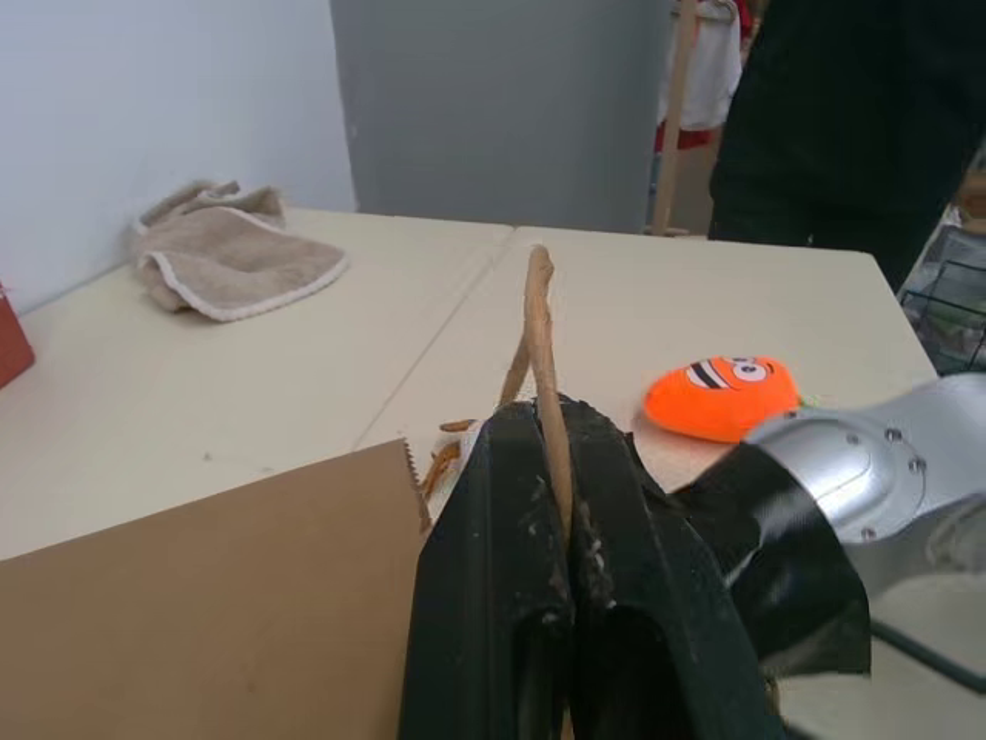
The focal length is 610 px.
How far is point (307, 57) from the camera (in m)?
0.849
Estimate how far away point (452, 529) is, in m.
0.065
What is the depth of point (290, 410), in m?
0.426
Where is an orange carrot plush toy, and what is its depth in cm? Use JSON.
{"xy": [714, 400], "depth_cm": 34.9}
